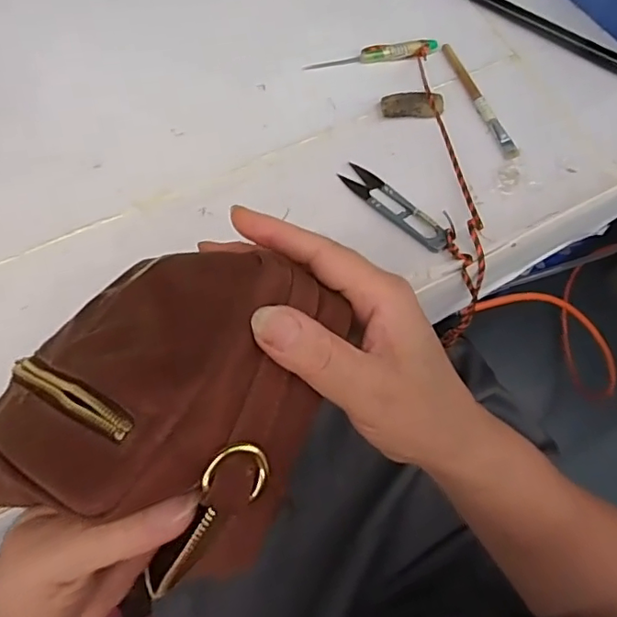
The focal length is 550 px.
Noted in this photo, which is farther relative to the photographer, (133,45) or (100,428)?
(133,45)

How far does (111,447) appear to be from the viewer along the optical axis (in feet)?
0.734

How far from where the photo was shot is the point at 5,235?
0.431m

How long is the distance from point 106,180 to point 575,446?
1385mm

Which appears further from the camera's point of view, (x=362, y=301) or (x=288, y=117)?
(x=288, y=117)

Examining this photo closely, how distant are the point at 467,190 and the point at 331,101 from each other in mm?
141

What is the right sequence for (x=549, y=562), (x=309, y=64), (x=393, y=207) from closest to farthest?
1. (x=549, y=562)
2. (x=393, y=207)
3. (x=309, y=64)

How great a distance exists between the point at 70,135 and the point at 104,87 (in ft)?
0.172

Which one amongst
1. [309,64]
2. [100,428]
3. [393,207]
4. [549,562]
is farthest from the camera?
[309,64]

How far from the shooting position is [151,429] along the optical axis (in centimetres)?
22.2

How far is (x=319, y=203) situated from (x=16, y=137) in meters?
0.249

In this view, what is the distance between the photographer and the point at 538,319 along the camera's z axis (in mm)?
1297

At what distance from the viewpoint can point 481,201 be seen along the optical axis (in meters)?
0.407

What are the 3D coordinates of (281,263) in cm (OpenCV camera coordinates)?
(-1.0, -2.2, 24.0)

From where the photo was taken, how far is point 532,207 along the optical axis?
39.6cm

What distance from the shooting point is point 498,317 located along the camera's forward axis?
1.374 meters

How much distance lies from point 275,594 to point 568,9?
58.6cm

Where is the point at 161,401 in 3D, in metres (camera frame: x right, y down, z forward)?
(-0.052, 0.031, 0.225)

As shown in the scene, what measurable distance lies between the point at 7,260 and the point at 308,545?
1.109 feet

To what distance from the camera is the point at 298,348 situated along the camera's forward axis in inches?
8.89

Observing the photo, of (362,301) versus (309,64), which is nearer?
(362,301)

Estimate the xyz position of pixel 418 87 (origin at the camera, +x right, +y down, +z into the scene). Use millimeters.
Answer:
(94, -189, 430)

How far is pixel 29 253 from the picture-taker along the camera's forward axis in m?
0.426
